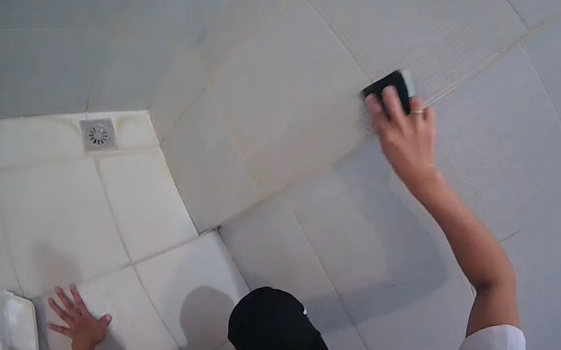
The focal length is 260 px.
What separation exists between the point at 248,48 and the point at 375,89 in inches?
11.24

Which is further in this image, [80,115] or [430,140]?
[80,115]

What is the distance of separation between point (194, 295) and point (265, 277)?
8.07 inches

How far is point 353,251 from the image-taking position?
1.728 ft

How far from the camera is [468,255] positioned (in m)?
0.270

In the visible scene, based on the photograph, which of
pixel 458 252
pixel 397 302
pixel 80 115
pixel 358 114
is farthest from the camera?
pixel 80 115

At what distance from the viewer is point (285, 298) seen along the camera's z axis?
17.43 inches

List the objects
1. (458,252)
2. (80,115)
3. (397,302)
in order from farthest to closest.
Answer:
1. (80,115)
2. (397,302)
3. (458,252)

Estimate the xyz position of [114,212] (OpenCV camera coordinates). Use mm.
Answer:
(-419, 100, 539)

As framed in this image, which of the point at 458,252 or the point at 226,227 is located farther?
the point at 226,227

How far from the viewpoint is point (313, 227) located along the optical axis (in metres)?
0.574

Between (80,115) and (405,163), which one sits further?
(80,115)

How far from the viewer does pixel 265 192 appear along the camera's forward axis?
56.6 centimetres

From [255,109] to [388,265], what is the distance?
0.435 metres

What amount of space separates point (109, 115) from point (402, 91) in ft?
2.509

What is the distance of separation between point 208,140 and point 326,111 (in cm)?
31.7

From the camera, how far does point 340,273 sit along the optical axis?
1.806 feet

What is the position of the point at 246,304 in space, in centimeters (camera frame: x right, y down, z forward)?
(-6.0, 23.6, 41.5)

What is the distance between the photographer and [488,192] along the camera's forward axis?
35.0 centimetres

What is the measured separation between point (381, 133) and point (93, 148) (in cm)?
69.5

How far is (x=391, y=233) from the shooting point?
0.469 m

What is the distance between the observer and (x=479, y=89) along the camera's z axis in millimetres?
325

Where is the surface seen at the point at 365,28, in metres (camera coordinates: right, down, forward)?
(0.144, -0.243, 0.356)
